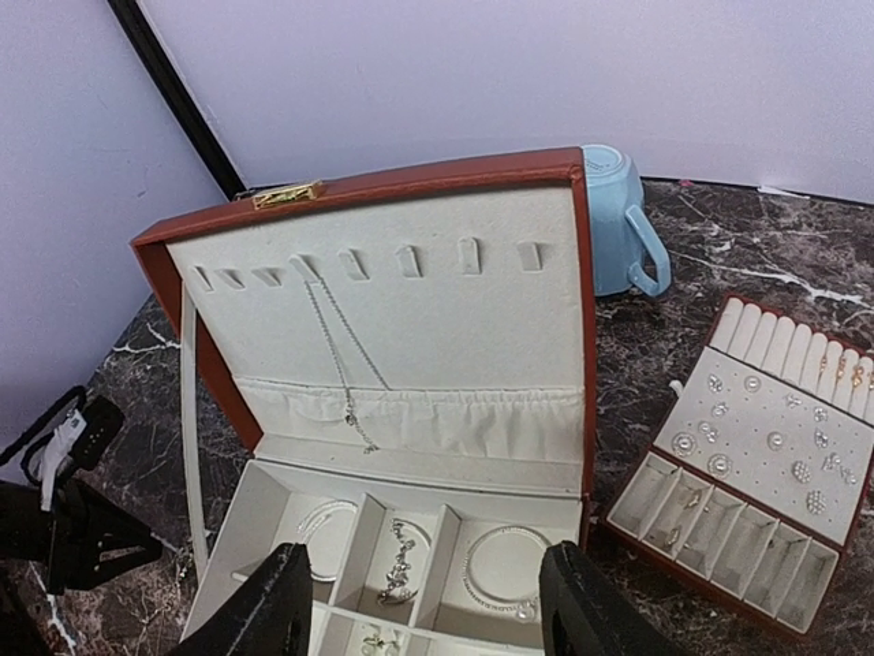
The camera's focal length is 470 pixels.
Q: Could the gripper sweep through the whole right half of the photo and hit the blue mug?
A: yes
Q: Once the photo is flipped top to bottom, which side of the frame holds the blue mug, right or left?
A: right
